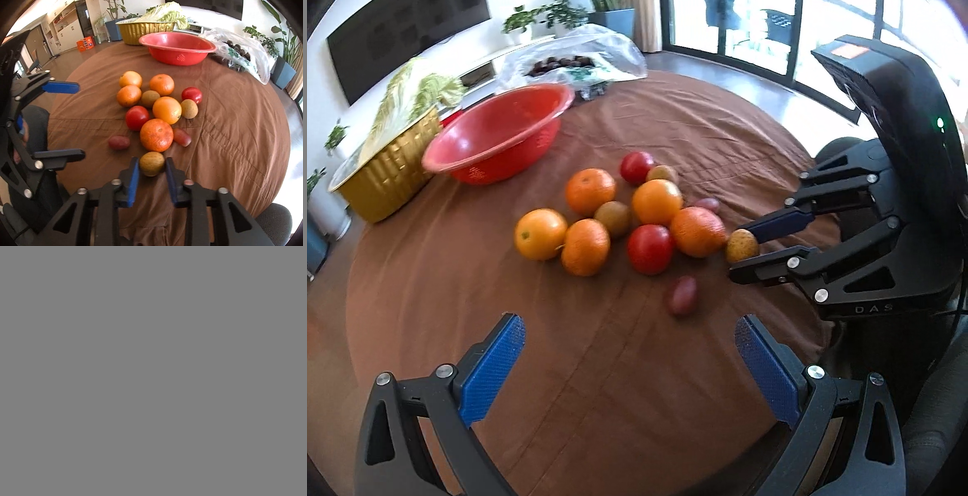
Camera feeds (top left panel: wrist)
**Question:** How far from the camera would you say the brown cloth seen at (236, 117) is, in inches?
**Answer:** 6.1 in

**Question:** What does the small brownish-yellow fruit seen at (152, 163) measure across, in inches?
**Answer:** 1.0 in

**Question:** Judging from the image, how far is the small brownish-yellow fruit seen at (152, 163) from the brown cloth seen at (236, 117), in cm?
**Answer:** 15.8 cm

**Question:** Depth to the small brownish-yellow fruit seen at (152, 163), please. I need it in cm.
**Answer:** 10.8 cm

